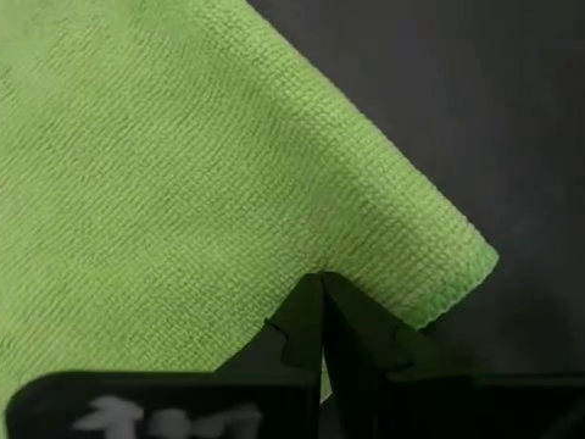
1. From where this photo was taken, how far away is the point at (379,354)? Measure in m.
About 0.063m
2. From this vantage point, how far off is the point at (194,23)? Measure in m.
About 0.109m
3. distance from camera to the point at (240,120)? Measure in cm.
About 11.0cm
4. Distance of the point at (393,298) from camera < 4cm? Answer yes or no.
No
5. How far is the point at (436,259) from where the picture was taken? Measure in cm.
About 9.7cm
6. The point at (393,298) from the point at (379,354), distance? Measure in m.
About 0.039m
